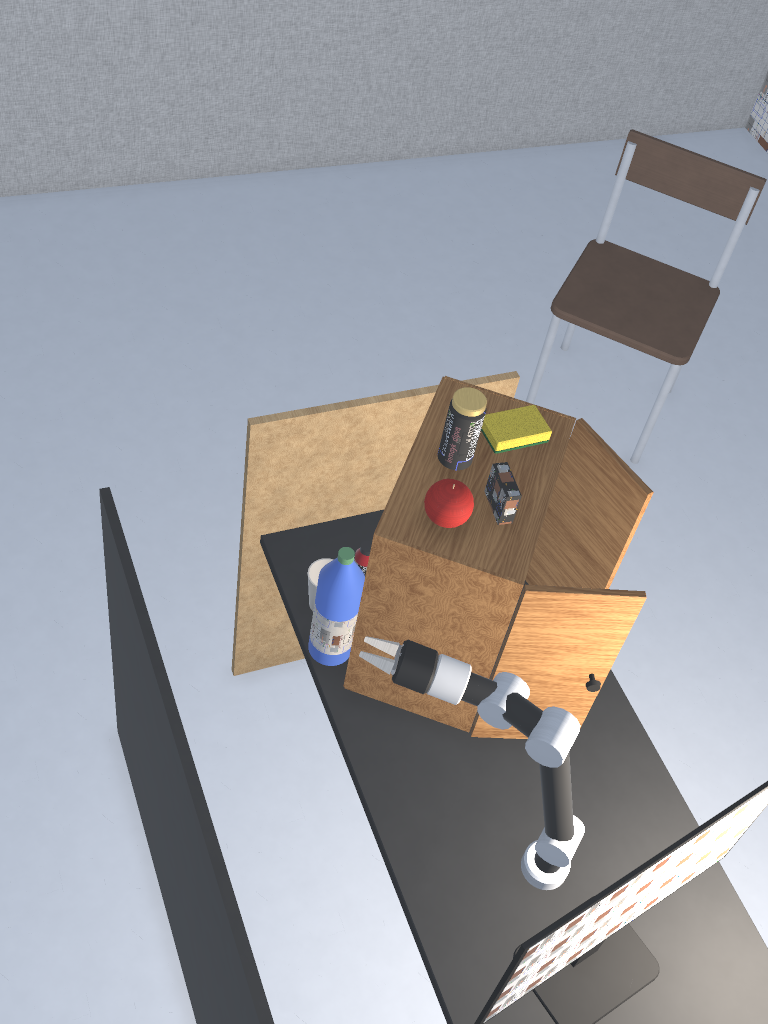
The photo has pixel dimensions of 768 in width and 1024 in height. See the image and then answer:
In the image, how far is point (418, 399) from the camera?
2566 mm

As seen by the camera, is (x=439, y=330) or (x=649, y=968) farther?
(x=439, y=330)

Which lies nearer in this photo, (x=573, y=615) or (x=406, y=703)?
(x=573, y=615)

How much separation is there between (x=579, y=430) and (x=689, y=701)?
1.33m

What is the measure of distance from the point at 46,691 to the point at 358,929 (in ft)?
3.24

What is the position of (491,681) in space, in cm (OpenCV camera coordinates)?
(17.9, 28.2, 199.9)

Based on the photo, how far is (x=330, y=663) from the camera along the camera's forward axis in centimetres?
239.3

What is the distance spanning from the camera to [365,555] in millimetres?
2481

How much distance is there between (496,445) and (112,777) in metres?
1.40

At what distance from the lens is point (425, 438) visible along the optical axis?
216.0cm

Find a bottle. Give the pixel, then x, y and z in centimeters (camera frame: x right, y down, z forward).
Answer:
(336, 609), at (-8.9, 18.2, 225.1)

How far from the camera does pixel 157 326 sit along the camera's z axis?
13.033ft

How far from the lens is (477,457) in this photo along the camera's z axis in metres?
2.15

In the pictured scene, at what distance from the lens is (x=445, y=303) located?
13.915ft

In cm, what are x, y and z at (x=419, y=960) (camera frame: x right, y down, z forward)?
(8.1, 102.3, 274.5)

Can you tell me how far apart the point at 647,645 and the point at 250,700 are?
1.13 m

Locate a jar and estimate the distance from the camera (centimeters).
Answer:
(462, 428), 203.2 centimeters

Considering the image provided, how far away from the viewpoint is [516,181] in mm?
4779
